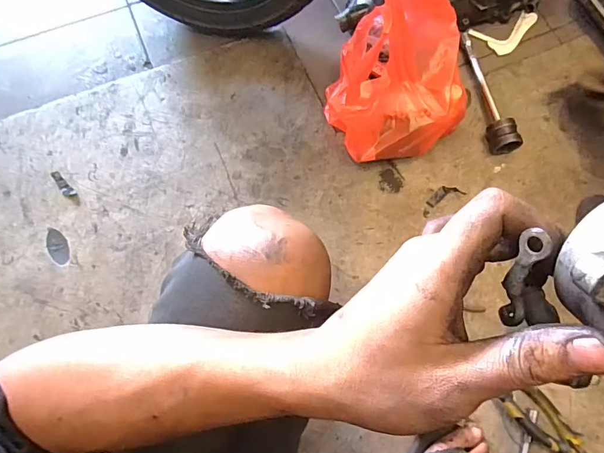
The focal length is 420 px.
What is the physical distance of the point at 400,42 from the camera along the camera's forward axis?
0.621 metres

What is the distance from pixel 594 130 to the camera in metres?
0.788

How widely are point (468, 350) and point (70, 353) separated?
0.242m

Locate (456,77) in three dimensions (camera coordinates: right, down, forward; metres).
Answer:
(0.270, -0.261, 0.695)

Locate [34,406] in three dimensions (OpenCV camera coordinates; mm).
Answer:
(-159, 107, 266)

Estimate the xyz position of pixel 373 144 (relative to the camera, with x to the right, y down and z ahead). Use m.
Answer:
(0.125, -0.143, 0.704)

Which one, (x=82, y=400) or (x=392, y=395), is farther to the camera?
(x=82, y=400)

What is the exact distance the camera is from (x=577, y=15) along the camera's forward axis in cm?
84.7

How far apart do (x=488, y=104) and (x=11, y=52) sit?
0.913m

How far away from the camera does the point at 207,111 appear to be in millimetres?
802

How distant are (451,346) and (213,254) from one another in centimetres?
17.6

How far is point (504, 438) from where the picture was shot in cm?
64.8

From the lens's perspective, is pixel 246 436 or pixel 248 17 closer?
pixel 246 436

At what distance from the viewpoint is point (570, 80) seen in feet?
2.602

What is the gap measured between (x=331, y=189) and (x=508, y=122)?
34.9 cm

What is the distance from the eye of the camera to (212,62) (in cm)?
82.5

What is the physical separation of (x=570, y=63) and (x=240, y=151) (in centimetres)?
70.4

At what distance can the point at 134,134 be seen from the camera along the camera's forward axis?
0.784 metres

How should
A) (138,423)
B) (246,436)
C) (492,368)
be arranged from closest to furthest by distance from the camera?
(492,368), (138,423), (246,436)

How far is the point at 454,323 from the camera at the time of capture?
170 mm

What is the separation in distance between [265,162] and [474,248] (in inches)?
25.15

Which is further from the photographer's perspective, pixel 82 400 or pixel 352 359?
pixel 82 400

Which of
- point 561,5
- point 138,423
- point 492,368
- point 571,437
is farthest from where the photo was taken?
point 561,5
